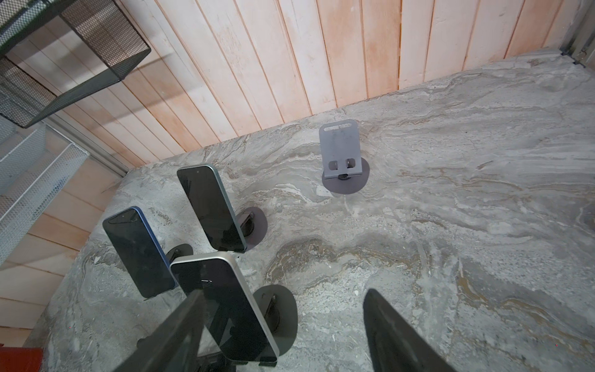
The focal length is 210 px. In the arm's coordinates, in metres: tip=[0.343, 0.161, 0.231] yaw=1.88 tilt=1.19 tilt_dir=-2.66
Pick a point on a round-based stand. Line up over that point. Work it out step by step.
Round-based stand: pixel (280, 315)
Going straight down, the gripper lands at: (356, 344)
Error right in the image ≈ -0.098 m
Error up in the image ≈ 0.032 m
Image right, in the arm's axes = (cos(yaw), sin(yaw)) = (cos(1.88), sin(1.88)) = (-0.304, 0.953)
Image up, in the arm's axes = (-sin(yaw), cos(yaw)) = (-0.953, -0.304)
Move = error right × image right + error up × image up = -0.098 × (-0.304, 0.953) + 0.032 × (-0.953, -0.304) = (-0.001, -0.103) m
New position = tip + move = (0.343, 0.161) + (-0.001, -0.103) = (0.342, 0.058) m
Length of the move = √((-0.001)² + (-0.103)²) = 0.103 m
Lined up already (within 0.02 m)? 0.103 ≥ 0.02, so no
